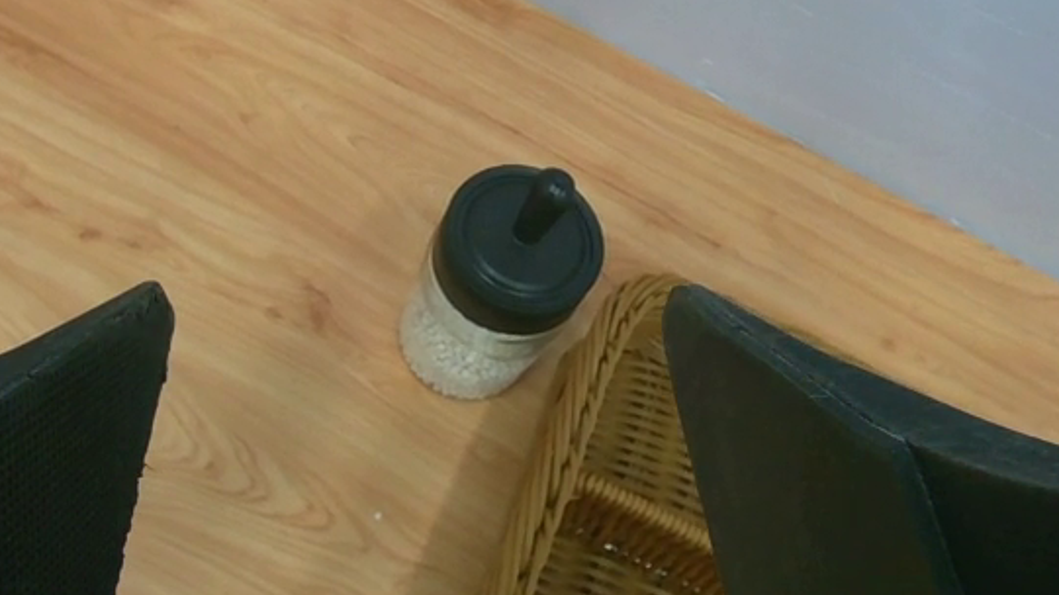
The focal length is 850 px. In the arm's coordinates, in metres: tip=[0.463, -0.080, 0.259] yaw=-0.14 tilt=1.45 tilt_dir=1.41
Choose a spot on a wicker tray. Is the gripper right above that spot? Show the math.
Wicker tray: at (603, 584)
Where the gripper would land: (317, 549)
Gap right in the image ~ 0.121 m
Gap up in the image ~ -0.009 m
Image right, in the arm's axes = (cos(yaw), sin(yaw)) = (cos(-0.14), sin(-0.14)) = (0.990, -0.140)
Image up, in the arm's axes = (-sin(yaw), cos(yaw)) = (0.140, 0.990)
Move = gap right * image right + gap up * image up = 0.121 * (0.990, -0.140) + (-0.009) * (0.140, 0.990) = (0.119, -0.026) m
Goal = tip + move = (0.463, -0.080) + (0.119, -0.026) = (0.582, -0.106) m
Length of the move = sqrt(0.119**2 + (-0.026)**2) = 0.122 m
Lined up (within 0.02 m)? 0.122 >= 0.02, so no
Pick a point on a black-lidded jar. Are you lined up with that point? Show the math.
Black-lidded jar: at (511, 267)
Where the gripper would land: (317, 549)
Gap right in the image ~ 0.054 m
Gap up in the image ~ 0.079 m
Image right, in the arm's axes = (cos(yaw), sin(yaw)) = (cos(-0.14), sin(-0.14)) = (0.990, -0.140)
Image up, in the arm's axes = (-sin(yaw), cos(yaw)) = (0.140, 0.990)
Move = gap right * image right + gap up * image up = 0.054 * (0.990, -0.140) + 0.079 * (0.140, 0.990) = (0.065, 0.071) m
Goal = tip + move = (0.463, -0.080) + (0.065, 0.071) = (0.528, -0.009) m
Length of the move = sqrt(0.065**2 + 0.071**2) = 0.096 m
Lined up (within 0.02 m)? 0.096 >= 0.02, so no
